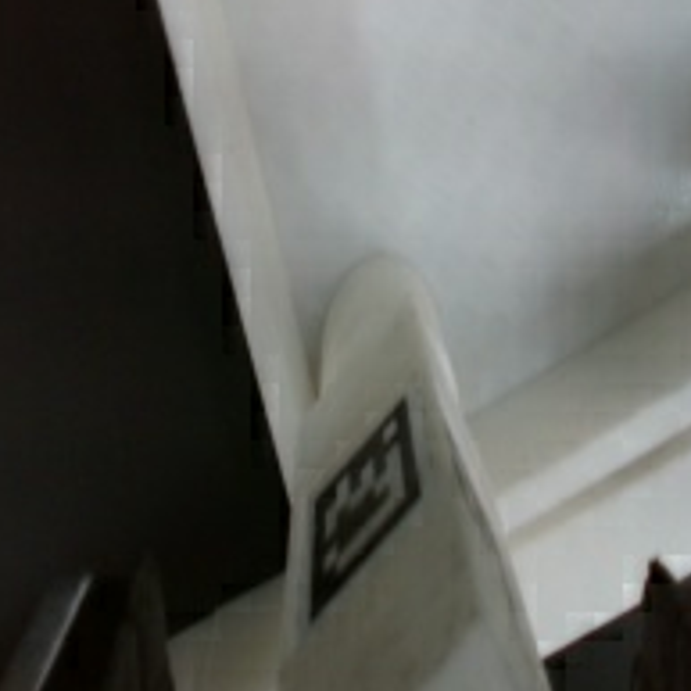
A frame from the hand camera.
Operator: Looking at this photo, is the point at [288, 41] or the point at [180, 506] farther from where the picture was taken?
[A] the point at [288, 41]
[B] the point at [180, 506]
Robot: [B] the point at [180, 506]
Operator: Looking at this photo, is the point at [334, 571] or the point at [649, 177] farther from where the picture was taken?
[A] the point at [334, 571]
[B] the point at [649, 177]
Robot: [B] the point at [649, 177]
Operator: what is distance of the point at [266, 170] to the camera
[A] 4.9 cm
[B] 8.4 cm
[C] 14.6 cm
Robot: [C] 14.6 cm
Operator: Depth to the point at [545, 295], please.
[A] 8.3 cm
[B] 15.5 cm
[C] 4.4 cm
Robot: [B] 15.5 cm
Operator: I'm wondering how far the point at [545, 295] is from the point at [180, 506].
[A] 21.9 cm
[B] 7.7 cm
[C] 10.9 cm
[D] 15.5 cm
Robot: [C] 10.9 cm
